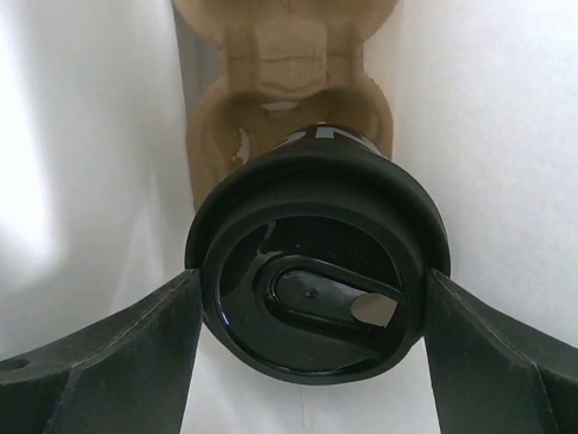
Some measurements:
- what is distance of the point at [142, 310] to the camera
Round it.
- Around 0.11 m.
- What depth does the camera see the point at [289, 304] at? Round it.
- Around 0.15 m.
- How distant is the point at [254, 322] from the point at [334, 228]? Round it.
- Around 0.04 m.
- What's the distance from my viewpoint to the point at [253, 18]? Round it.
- Around 0.23 m.
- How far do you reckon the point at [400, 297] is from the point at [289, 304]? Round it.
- Around 0.04 m.
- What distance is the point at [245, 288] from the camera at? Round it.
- Around 0.15 m.
